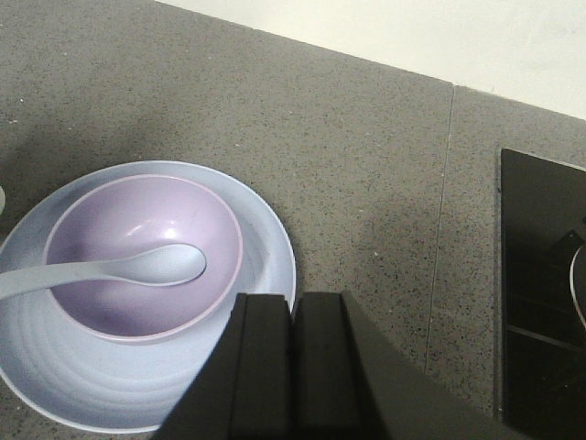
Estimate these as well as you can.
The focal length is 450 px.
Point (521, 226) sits 45.3 cm from the camera.
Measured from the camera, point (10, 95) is 48.3 cm away.
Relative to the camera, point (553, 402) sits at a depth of 34.6 cm.
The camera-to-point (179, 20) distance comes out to 60.8 cm.
